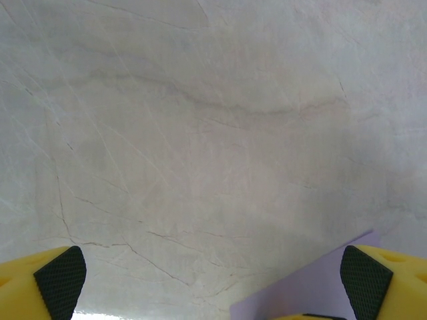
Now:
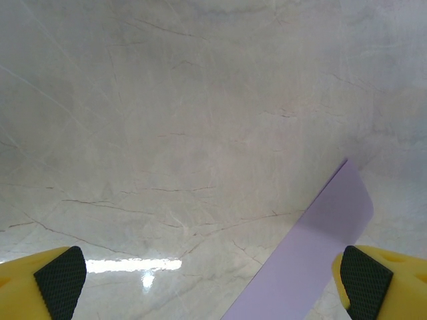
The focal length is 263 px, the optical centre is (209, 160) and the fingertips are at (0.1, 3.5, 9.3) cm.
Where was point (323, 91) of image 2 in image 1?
[339, 169]
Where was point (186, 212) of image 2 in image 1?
[226, 254]
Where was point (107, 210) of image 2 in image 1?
[171, 243]
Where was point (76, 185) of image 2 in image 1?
[155, 221]
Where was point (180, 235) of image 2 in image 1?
[220, 273]
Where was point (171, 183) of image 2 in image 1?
[218, 230]
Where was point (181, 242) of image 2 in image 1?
[220, 279]
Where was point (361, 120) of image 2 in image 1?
[376, 195]
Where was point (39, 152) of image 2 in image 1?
[139, 196]
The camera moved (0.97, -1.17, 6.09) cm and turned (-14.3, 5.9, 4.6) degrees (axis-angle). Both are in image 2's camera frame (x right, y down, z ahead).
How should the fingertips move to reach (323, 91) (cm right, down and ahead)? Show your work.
Same point in image 1: (339, 169)
Lens distortion: small
With the camera's turn undone = (339, 169) rotated by (14.3, -5.9, -4.6) degrees = (307, 94)
Shift in x = 307 − 323 = -16 px
Pixels from centre = 307 − 209 = 98 px
Depth = (focal length × move right − pixels from centre × move ahead) / shift = (263 × 0.97 − 98 × 6.09) / (-16) = (255.11 − 596.82) / (-16) = -341.71 / (-16) = 21.4 cm
Right of the camera = (x − centre x) × depth / focal length = (323 − 209) × 21.4 / 263 = 9.3 cm
Down from the camera = (y − centre y) × depth / focal length = (91 − 160) × 21.4 / 263 = -5.6 cm
Offset = (right, down, depth) − fingertips = (9.3, -5.6, 21.4) − (0.1, 3.5, 9.3) = (9.2, -9.1, 12.1) cm
Between the fingers? no
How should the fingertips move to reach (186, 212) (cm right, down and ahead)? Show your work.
Same point in image 1: (226, 254)
Lens distortion: small
With the camera's turn undone = (226, 254) rotated by (14.3, -5.9, -4.6) degrees = (203, 184)
Shift in y = 184 − 212 = -28 px
Pixels from centre = 184 − 160 = 24 px
Depth = (focal length × move down − pixels from centre × move ahead) / shift = (263 × (-1.17) − 24 × 6.09) / (-28) = (-307.71 − 146.16) / (-28) = -453.87 / (-28) = 16.2 cm
Right of the camera = (x − centre x) × depth / focal length = (186 − 209) × 16.2 / 263 = -1.4 cm
Down from the camera = (y − centre y) × depth / focal length = (212 − 160) × 16.2 / 263 = 3.2 cm
Offset = (right, down, depth) − fingertips = (-1.4, 3.2, 16.2) − (0.1, 3.5, 9.3) = (-1.5, -0.3, 6.9) cm
Between the fingers? no
